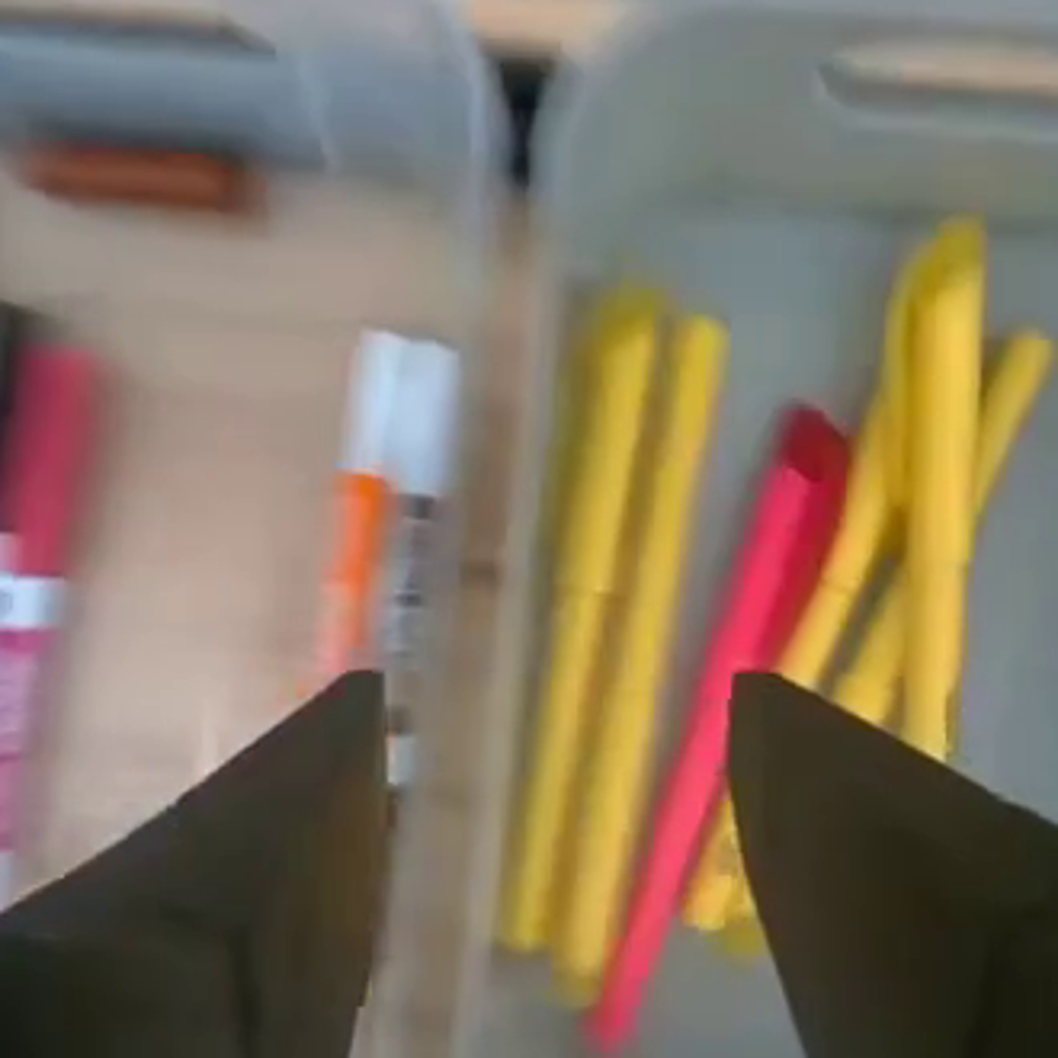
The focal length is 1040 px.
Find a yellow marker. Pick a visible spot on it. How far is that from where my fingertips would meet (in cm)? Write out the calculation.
Where the fingertips would meet: pixel (566, 715), depth ≈ 10.9 cm
Yellow marker: pixel (613, 787), depth ≈ 20.2 cm
Ahead = object depth − fingertip depth = 20.2 − 10.9 = 9.3 cm
Right of the fingertips ≈ 1.8 cm
Down from the fingertips ≈ 3.0 cm
Distance = √(ahead² + right² + down²) = √(9.3² + 1.8² + 3.0²) = 9.9 cm
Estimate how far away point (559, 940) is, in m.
0.206
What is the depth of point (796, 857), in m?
0.088
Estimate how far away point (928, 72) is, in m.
0.145
